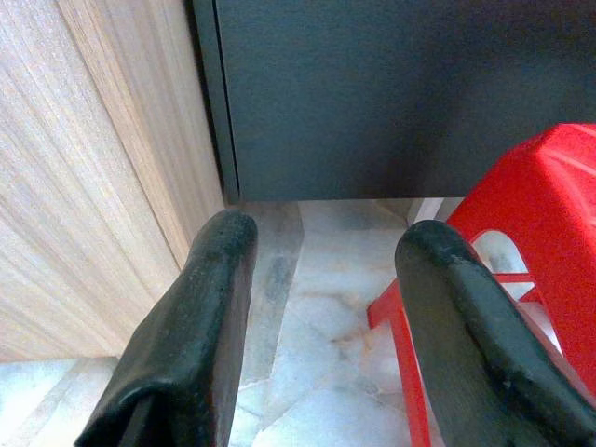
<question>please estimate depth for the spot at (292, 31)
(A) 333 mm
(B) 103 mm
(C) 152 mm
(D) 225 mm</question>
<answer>(A)</answer>
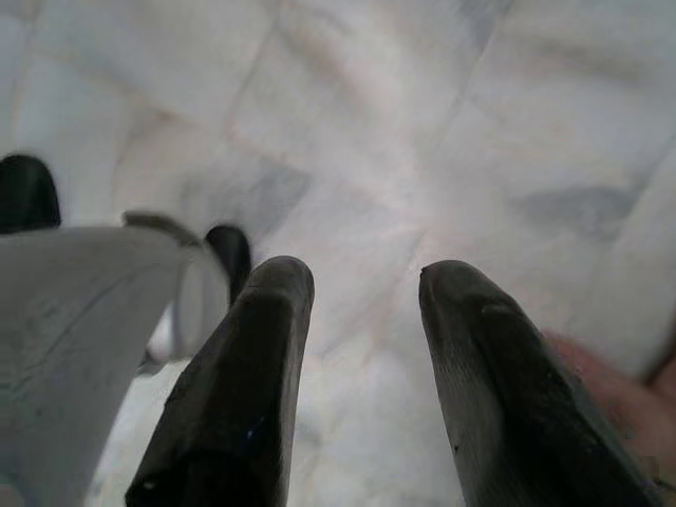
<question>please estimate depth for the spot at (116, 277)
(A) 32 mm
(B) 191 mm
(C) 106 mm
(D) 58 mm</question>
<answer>(B)</answer>
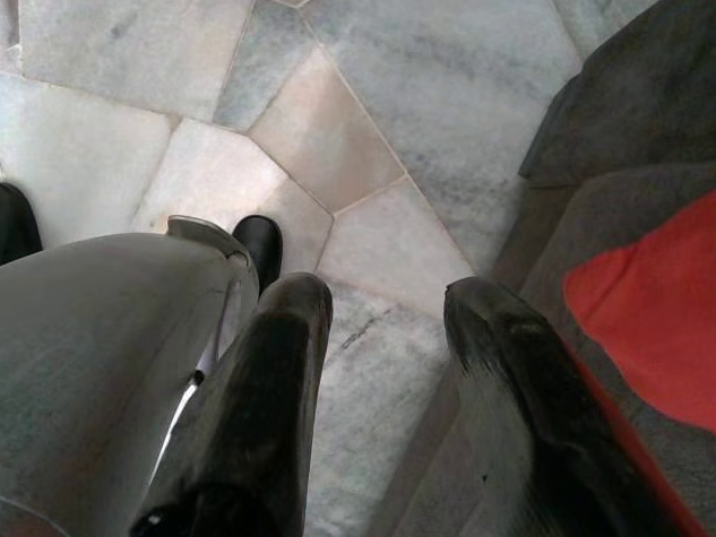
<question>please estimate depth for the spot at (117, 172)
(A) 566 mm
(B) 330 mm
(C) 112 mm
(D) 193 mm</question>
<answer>(A)</answer>
